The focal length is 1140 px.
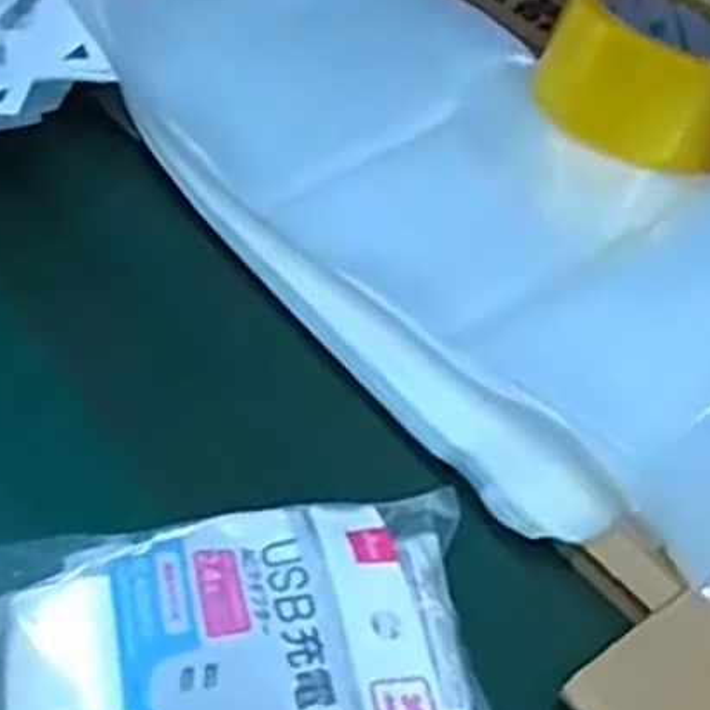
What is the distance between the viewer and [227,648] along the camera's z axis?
13.03 inches

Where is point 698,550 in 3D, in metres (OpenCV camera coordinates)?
(0.124, 0.070, 0.436)

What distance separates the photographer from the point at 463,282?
19.54 inches

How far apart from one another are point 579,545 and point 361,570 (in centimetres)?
11.0

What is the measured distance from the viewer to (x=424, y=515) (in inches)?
15.97

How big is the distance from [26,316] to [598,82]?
0.357 metres

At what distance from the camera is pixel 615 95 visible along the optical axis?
0.575m

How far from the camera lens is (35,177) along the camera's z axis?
1.962 ft

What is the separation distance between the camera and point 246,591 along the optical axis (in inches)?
13.61

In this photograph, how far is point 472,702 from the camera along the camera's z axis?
1.122 feet

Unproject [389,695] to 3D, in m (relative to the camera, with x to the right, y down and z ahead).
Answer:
(0.009, 0.096, 0.331)

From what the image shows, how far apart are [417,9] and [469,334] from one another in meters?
0.233

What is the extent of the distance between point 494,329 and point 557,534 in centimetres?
9.2

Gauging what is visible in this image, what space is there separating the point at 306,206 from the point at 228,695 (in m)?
0.249

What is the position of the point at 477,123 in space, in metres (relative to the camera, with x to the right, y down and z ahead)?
(0.061, -0.117, 0.577)

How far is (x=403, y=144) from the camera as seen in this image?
0.553 meters

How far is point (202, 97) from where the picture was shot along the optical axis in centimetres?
53.2

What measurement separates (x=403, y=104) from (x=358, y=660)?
0.321 meters
